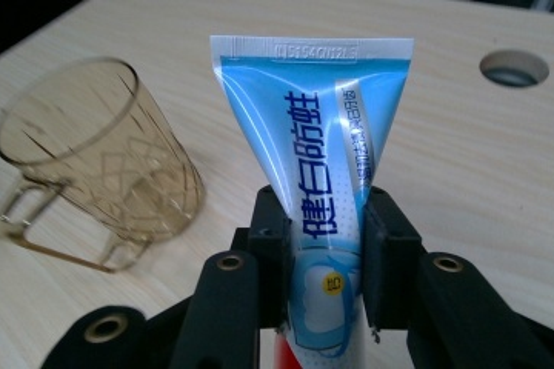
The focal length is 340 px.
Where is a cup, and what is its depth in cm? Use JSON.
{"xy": [100, 166], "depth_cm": 16.8}
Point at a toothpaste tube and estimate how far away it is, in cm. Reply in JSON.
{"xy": [313, 88], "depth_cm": 8.5}
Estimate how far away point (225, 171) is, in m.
0.261
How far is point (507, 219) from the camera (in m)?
0.202
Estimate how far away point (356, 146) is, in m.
0.084
